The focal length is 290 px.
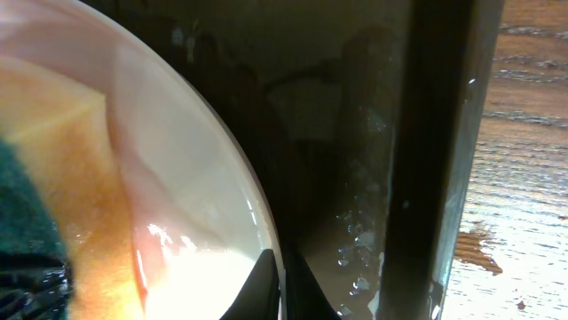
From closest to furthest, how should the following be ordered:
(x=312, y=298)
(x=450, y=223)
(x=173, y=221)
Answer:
(x=312, y=298), (x=450, y=223), (x=173, y=221)

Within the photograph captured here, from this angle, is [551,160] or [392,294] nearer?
[551,160]

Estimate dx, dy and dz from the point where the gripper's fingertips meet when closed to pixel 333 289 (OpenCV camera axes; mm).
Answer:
(18, 11, 6)

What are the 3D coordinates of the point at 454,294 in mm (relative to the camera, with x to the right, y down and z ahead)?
(55, 43, 91)

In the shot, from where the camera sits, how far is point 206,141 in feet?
0.311

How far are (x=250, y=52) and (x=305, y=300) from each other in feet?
0.225

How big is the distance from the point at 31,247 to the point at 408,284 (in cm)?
14.9

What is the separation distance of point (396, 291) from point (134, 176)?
10.0cm

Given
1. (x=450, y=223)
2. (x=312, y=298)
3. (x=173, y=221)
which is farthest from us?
(x=173, y=221)

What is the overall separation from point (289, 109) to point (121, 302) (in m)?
0.107

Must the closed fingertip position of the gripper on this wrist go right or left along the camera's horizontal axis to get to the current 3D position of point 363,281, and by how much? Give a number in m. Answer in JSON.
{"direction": "right", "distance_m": 0.028}

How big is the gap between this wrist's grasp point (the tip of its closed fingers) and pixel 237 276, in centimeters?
2.1

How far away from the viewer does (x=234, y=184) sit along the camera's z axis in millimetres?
95

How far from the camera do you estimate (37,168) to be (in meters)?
0.113

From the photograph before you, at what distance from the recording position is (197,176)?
3.88 inches

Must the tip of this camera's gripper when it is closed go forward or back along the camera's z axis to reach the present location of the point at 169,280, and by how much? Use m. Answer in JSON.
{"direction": "forward", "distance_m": 0.018}

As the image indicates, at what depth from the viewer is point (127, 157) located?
10.4 cm

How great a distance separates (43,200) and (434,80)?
0.147 meters

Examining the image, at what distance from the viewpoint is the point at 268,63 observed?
8.6cm

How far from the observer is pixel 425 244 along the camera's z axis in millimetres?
89

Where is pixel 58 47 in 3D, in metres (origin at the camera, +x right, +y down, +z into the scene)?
(-0.078, -0.039, 0.100)

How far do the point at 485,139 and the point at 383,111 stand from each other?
0.028 meters

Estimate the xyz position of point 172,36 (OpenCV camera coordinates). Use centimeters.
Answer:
(-3.4, -3.9, 9.1)

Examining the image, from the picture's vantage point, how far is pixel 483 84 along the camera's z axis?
0.073m

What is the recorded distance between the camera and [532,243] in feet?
0.266

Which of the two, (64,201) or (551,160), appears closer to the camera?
(551,160)

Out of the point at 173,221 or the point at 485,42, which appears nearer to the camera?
the point at 485,42
